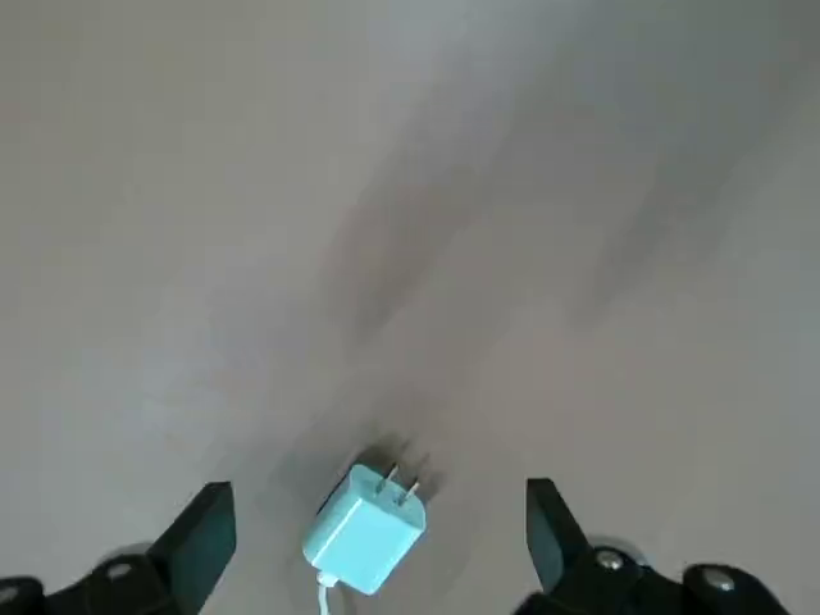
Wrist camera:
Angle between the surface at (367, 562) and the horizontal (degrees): 2
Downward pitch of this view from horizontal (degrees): 76
